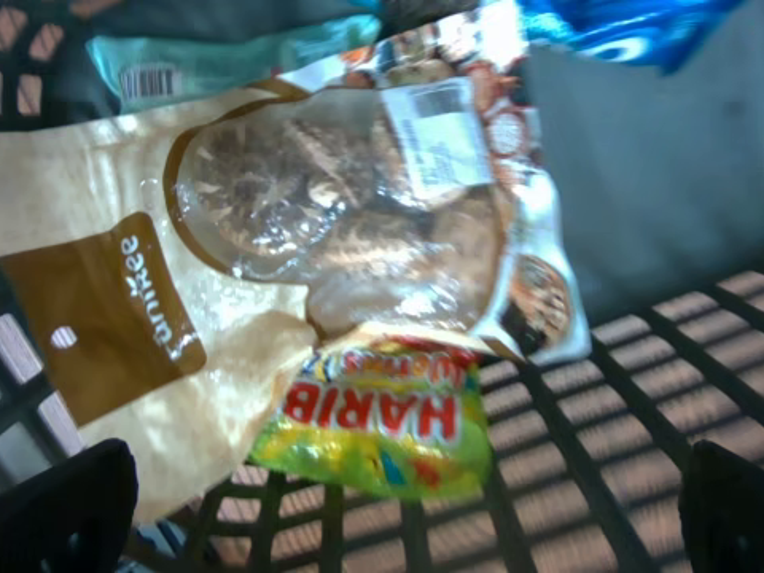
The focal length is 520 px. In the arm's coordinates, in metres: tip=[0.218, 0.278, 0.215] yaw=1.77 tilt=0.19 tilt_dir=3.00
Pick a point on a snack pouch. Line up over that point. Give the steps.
Snack pouch: pixel (374, 428)
Going straight down, the gripper lands at: (378, 276)
Offset right in the image ≈ -0.001 m
Offset up in the image ≈ -0.072 m
Image right, in the arm's axes = (cos(yaw), sin(yaw)) = (cos(1.77), sin(1.77)) = (-0.198, 0.980)
Image up, in the arm's axes = (-sin(yaw), cos(yaw)) = (-0.980, -0.198)
Move = offset right × image right + offset up × image up = -0.001 × (-0.198, 0.980) + (-0.072) × (-0.980, -0.198) = (0.071, 0.013) m
Goal = tip + move = (0.218, 0.278) + (0.071, 0.013) = (0.289, 0.291) m
Distance to move = √(0.071² + 0.013²) = 0.072 m
Lined up already (within 0.02 m)? 0.072 ≥ 0.02, so no
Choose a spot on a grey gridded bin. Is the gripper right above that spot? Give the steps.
Grey gridded bin: pixel (750, 357)
Going straight down, the gripper lands at: (378, 276)
Offset right in the image ≈ 0.163 m
Offset up in the image ≈ -0.031 m
Image right, in the arm's axes = (cos(yaw), sin(yaw)) = (cos(1.77), sin(1.77)) = (-0.198, 0.980)
Image up, in the arm's axes = (-sin(yaw), cos(yaw)) = (-0.980, -0.198)
Move = offset right × image right + offset up × image up = 0.163 × (-0.198, 0.980) + (-0.031) × (-0.980, -0.198) = (-0.002, 0.166) m
Goal = tip + move = (0.218, 0.278) + (-0.002, 0.166) = (0.216, 0.444) m
Distance to move = √((-0.002)² + 0.166²) = 0.166 m
Lined up (within 0.02 m)? 0.166 ≥ 0.02, so no
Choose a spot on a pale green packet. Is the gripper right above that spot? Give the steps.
Pale green packet: pixel (159, 72)
Going straight down, the gripper lands at: (378, 276)
Offset right in the image ≈ -0.094 m
Offset up in the image ≈ 0.085 m
Image right, in the arm's axes = (cos(yaw), sin(yaw)) = (cos(1.77), sin(1.77)) = (-0.198, 0.980)
Image up, in the arm's axes = (-sin(yaw), cos(yaw)) = (-0.980, -0.198)
Move = offset right × image right + offset up × image up = -0.094 × (-0.198, 0.980) + 0.085 × (-0.980, -0.198) = (-0.065, -0.109) m
Goal = tip + move = (0.218, 0.278) + (-0.065, -0.109) = (0.153, 0.169) m
Distance to move = √((-0.065)² + (-0.109)²) = 0.127 m
Lined up (within 0.02 m)? 0.127 ≥ 0.02, so no
